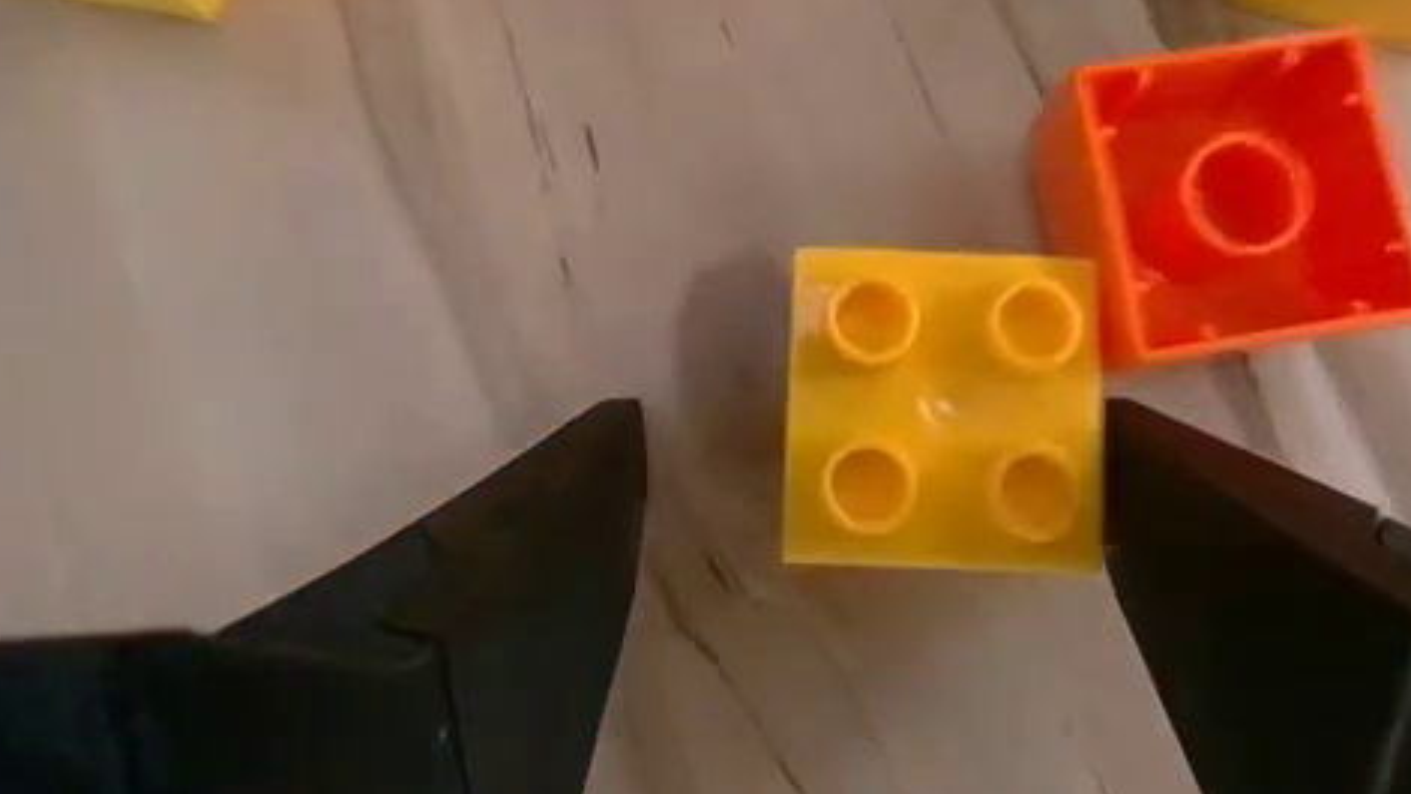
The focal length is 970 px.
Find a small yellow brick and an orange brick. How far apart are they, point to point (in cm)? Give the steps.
Small yellow brick: at (948, 450), depth ≈ 9.7 cm
Orange brick: at (1241, 196), depth ≈ 10.6 cm
Gap across the image ≈ 4.2 cm
Depth gap = 10.6 − 9.7 = 0.9 cm
Distance = √(gap across the image² + depth gap²) = √(4.2² + 0.9²) = 4.3 cm
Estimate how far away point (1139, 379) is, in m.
0.12
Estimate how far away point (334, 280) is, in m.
0.12
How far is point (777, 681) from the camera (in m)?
0.11
